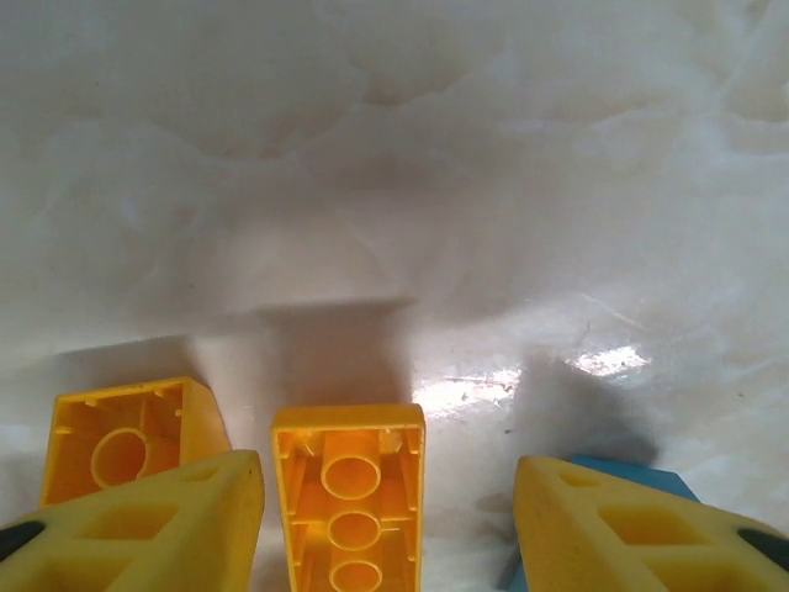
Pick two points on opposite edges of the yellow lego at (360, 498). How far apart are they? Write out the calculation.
Real size ≈ 3.1 cm
Opposite edges: (279, 498), (422, 498)
Apparent size = 422 - 279 = 143 px
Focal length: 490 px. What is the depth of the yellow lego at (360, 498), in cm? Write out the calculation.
Depth = focal length · real size / apparent size = 490 · 3.1 / 143 = 10.6 cm
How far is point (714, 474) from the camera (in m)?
0.138
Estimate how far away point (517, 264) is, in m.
0.110
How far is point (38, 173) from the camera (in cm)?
9.8
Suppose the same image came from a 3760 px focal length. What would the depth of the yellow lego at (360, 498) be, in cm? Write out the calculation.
Depth = focal length · real size / apparent size = 3760 · 3.1 / 143 = 81.5 cm
